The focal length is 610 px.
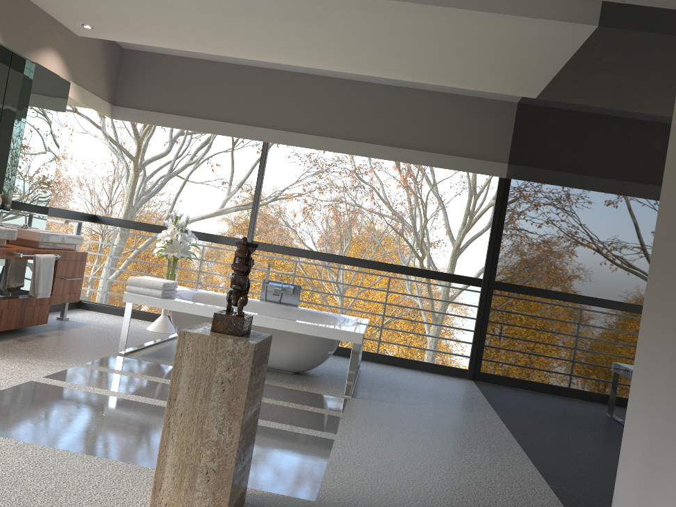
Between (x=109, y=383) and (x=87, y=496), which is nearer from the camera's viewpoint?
(x=87, y=496)

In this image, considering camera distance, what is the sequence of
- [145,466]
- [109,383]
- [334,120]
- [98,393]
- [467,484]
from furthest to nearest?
[334,120] → [109,383] → [98,393] → [467,484] → [145,466]

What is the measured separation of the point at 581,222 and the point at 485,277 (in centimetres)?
298

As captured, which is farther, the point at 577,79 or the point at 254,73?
the point at 254,73

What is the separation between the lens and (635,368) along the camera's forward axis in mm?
2539

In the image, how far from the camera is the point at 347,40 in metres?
4.91

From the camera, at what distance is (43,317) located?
534 cm

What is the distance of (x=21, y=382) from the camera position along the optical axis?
12.1ft

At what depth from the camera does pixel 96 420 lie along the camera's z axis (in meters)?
3.24

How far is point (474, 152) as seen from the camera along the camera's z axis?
6.58m

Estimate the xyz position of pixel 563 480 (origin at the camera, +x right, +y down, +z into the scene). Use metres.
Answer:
(1.17, 1.17, 3.20)

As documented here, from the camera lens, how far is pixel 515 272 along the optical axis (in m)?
5.24

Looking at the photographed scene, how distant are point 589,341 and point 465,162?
371 cm

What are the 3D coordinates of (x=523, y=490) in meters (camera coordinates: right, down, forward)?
(0.98, 1.25, 3.27)

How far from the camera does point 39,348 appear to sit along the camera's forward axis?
4654mm

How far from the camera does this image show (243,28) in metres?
5.03

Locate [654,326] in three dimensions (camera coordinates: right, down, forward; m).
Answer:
(1.24, 0.29, 2.43)

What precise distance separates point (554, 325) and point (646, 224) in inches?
50.8

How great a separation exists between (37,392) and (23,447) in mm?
918

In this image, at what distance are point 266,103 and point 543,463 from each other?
4735 mm

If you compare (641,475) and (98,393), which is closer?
(641,475)

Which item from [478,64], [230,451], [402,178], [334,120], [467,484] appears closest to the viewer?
[230,451]

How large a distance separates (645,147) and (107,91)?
5718 mm
